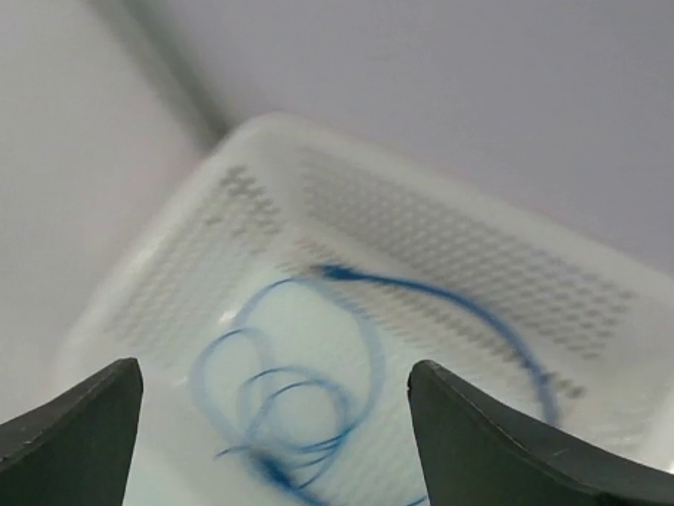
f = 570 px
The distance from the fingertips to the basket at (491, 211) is ten inches.
